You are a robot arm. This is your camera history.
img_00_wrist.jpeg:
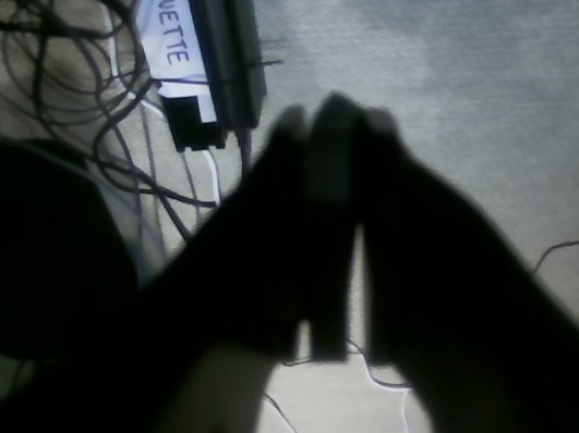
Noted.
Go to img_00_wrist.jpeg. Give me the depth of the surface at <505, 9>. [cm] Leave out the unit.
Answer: 65
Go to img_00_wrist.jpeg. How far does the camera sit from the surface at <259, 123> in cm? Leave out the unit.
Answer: 76
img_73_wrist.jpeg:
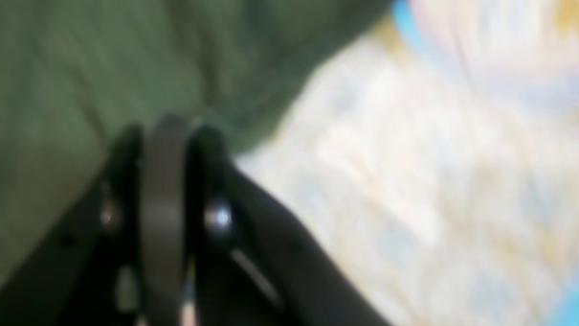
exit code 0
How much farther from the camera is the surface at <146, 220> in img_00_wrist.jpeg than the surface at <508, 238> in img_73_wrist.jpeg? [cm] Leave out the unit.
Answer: 71
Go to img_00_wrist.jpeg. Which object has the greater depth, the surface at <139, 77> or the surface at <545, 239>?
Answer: surface at <545, 239>
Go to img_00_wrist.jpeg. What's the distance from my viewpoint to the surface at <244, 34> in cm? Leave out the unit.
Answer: 67
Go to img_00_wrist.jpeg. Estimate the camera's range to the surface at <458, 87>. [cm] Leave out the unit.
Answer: 71
